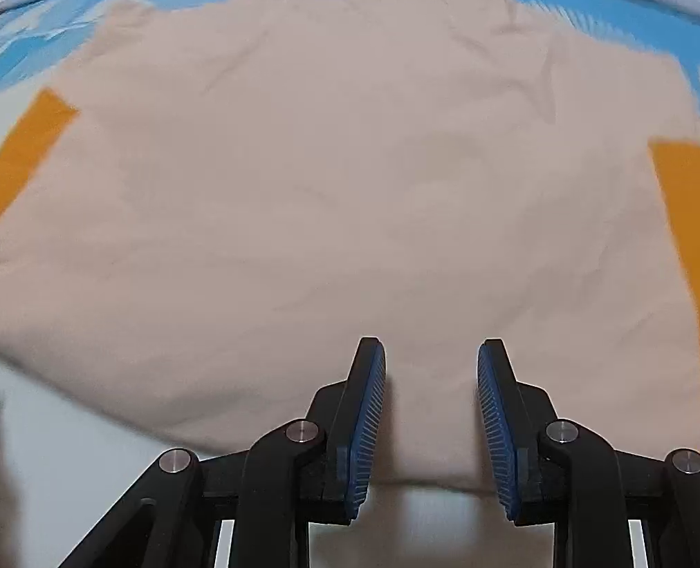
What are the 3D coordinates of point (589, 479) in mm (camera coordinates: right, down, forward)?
(41, 37, 63)

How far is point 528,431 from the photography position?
0.08 meters

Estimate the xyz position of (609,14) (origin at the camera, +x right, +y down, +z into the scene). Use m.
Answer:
(0.351, -0.377, 0.428)

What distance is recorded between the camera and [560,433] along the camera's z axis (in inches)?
2.97

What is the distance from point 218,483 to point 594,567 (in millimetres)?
66

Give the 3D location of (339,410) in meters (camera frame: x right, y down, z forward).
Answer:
(-0.003, 0.028, 0.093)

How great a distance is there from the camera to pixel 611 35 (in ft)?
1.28

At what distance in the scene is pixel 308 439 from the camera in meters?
0.08

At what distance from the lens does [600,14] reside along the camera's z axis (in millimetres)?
424

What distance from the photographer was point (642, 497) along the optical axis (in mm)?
59

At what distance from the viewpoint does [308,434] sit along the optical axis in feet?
0.28

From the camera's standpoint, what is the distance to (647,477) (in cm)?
6.2

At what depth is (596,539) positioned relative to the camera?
0.164ft
